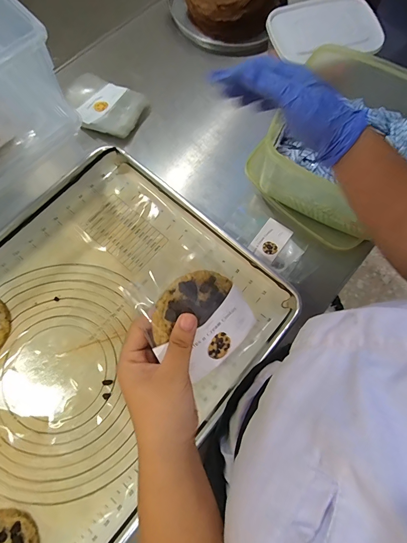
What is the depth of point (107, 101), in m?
0.591
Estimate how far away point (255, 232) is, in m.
0.543
